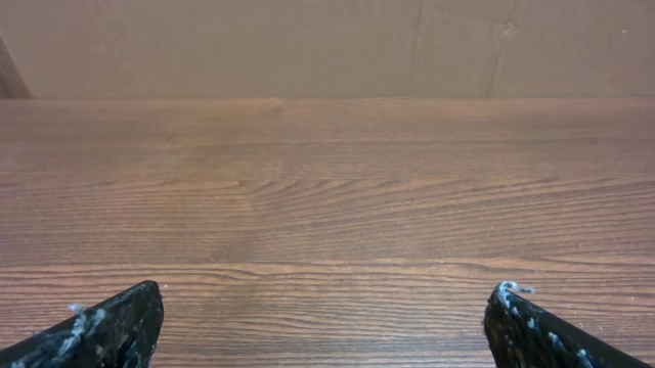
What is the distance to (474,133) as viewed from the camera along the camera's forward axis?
481mm

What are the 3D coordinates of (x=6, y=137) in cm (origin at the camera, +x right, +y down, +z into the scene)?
(-45.6, -6.8, 46.5)

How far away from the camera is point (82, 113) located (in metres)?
0.530

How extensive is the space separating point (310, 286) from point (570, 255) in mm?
234

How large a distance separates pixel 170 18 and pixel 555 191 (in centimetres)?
58.9

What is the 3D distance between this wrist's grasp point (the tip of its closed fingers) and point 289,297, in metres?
0.174

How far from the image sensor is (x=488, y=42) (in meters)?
0.547

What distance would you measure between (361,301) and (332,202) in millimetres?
122

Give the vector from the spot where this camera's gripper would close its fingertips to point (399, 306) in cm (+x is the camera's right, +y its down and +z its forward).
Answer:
(5.5, 5.8, 15.7)

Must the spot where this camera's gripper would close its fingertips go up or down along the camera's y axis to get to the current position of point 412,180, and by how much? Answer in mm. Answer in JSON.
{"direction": "up", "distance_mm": 39}

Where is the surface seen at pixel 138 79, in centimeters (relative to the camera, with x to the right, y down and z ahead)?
(-32.8, -18.3, 56.7)

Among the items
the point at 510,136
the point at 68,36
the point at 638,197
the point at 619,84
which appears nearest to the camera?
the point at 638,197

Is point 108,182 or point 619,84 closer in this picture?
point 108,182

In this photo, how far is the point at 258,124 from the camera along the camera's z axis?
0.503 m

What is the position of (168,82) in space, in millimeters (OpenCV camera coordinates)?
(-278, -178, 571)

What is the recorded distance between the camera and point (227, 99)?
58.0cm

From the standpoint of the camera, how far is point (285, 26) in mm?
527

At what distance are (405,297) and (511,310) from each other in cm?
18.4

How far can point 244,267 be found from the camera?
0.282 metres

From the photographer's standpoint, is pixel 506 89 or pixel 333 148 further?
pixel 506 89

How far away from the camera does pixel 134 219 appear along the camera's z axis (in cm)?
33.0

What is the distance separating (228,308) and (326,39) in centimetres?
44.5

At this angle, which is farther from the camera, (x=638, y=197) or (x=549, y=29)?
(x=549, y=29)

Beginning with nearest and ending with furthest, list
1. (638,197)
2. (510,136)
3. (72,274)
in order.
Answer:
1. (72,274)
2. (638,197)
3. (510,136)

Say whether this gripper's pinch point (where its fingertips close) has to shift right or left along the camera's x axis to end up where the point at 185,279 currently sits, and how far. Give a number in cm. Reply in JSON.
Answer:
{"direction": "left", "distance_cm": 11.6}

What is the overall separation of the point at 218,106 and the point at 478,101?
1.463ft

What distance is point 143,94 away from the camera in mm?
582
